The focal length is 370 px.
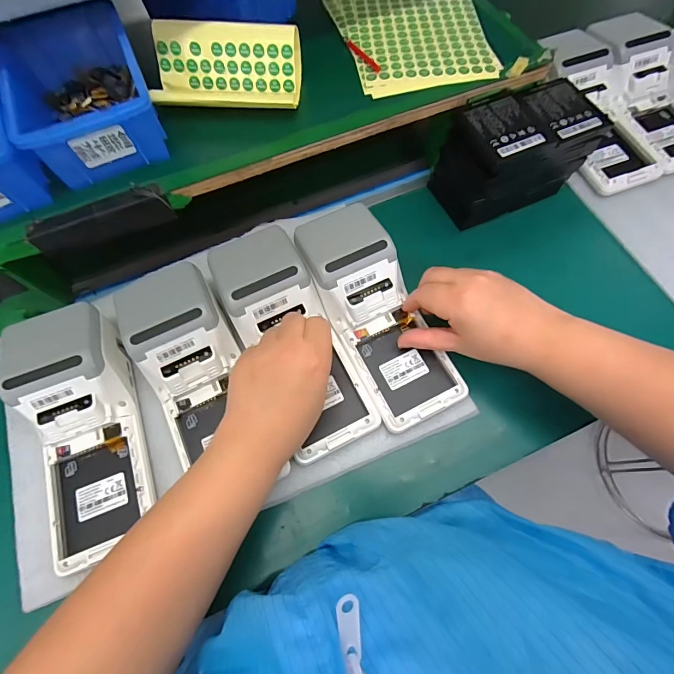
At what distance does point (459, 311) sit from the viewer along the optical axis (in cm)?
28.1

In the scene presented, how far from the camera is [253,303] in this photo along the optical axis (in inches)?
12.44

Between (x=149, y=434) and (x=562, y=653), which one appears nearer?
(x=562, y=653)

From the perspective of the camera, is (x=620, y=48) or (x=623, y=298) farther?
(x=620, y=48)

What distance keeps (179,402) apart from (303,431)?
12.6cm

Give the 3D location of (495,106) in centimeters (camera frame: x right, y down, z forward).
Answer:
(14.5, -21.0, 33.8)

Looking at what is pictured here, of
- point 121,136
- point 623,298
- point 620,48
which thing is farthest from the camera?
point 620,48

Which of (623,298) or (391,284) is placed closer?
(391,284)

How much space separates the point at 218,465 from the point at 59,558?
0.543 ft

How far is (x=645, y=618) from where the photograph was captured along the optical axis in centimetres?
16.6

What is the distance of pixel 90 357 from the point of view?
294mm

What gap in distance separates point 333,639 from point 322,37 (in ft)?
1.561

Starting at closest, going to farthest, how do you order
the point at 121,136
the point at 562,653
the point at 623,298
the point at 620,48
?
the point at 562,653 < the point at 121,136 < the point at 623,298 < the point at 620,48

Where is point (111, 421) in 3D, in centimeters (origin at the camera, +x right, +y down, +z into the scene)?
(-18.8, 7.1, 31.1)

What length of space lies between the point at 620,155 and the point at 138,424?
22.99 inches

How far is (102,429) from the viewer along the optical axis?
1.034ft

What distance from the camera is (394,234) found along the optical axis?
43.4 centimetres

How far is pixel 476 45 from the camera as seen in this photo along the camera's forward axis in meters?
0.354

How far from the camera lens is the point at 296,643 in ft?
0.549

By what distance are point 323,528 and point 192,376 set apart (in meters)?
0.165

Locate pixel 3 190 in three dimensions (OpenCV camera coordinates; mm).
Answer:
(-244, -107, 272)

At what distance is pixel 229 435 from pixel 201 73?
1.020 feet

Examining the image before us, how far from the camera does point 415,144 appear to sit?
1.448ft
